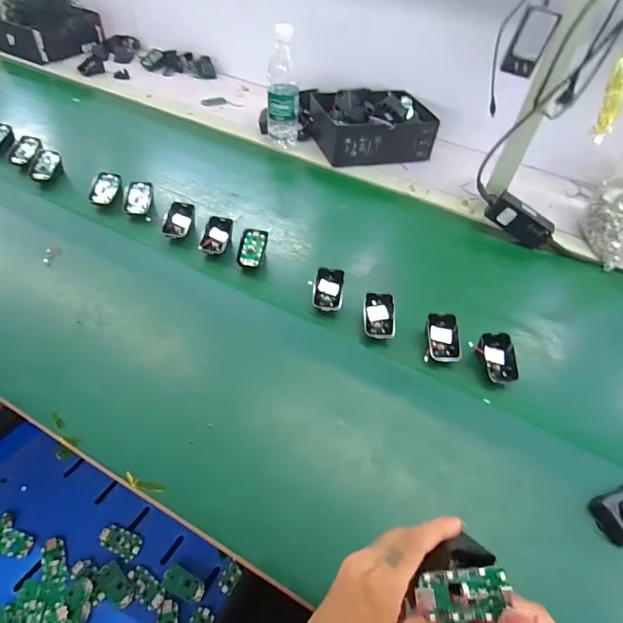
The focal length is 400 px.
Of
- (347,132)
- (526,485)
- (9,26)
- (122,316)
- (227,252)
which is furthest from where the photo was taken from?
(9,26)

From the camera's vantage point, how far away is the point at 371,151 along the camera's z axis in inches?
34.26

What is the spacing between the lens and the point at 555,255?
0.748 meters

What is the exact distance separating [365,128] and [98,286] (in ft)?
1.941

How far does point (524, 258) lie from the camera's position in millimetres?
761

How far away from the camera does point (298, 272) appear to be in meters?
0.675

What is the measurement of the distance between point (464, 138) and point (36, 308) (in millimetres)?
926

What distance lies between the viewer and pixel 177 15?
115.4 centimetres

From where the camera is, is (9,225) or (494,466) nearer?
(494,466)

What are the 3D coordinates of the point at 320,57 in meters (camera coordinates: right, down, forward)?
(0.024, -0.669, 1.065)

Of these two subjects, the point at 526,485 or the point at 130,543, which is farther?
the point at 130,543

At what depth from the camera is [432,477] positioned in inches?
19.27

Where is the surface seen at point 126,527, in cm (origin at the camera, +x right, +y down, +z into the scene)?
(-28.3, 32.9, 61.8)

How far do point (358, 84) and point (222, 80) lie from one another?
38.9 cm

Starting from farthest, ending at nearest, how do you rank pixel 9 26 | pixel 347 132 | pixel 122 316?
1. pixel 9 26
2. pixel 347 132
3. pixel 122 316

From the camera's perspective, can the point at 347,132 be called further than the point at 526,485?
Yes

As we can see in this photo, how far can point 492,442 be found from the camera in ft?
1.701

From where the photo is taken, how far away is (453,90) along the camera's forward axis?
0.917 m

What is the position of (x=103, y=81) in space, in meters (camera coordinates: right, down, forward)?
(-0.554, -0.614, 1.080)

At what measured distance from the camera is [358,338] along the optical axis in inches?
23.53

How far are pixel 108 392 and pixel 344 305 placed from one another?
350 mm

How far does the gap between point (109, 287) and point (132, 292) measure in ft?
0.124

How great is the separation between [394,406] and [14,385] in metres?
0.481
